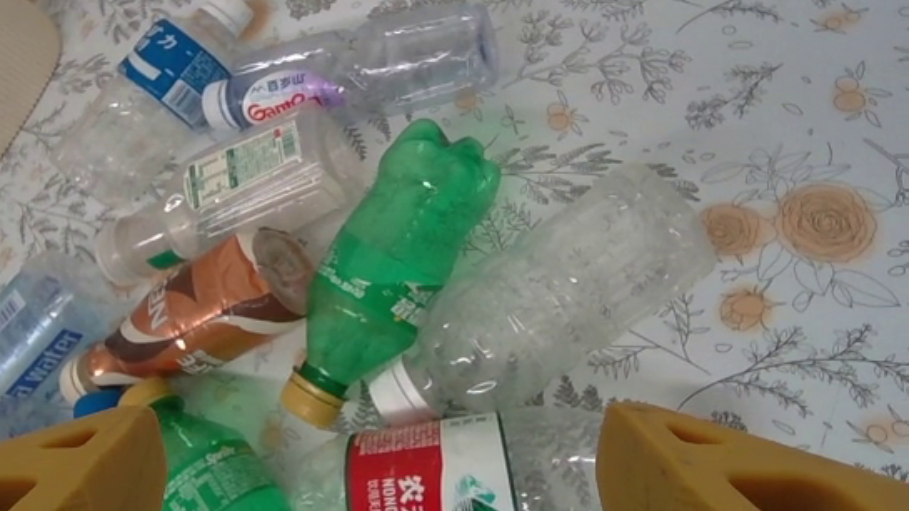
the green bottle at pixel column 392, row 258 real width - 5 cm.
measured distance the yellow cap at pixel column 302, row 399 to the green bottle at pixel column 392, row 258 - 8 cm.
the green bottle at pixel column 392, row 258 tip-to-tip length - 16 cm.
